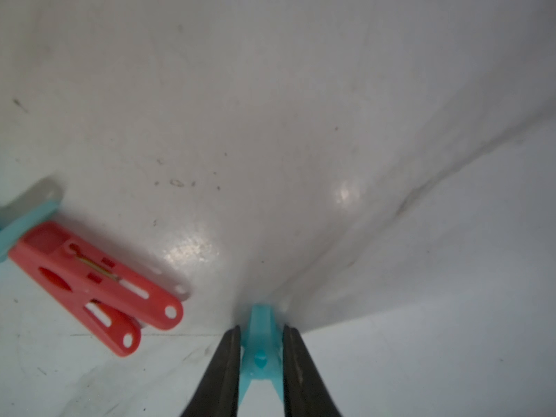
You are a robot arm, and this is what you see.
Depth estimate for the spot at pixel 16,310, please. Measure in centimetres. Tell me briefly.
Around 9.2 cm.
What depth would a depth sensor at the camera report for the teal peg at 259,361? Measure in centimetres. Answer in a sentence.
That's 8.1 cm.
I'm checking: the spot at pixel 173,351 further than 8 cm from the camera? Return a boolean.
true
Check whether the distance from the camera to the spot at pixel 243,167 is below 3 cm. Return a boolean.
false
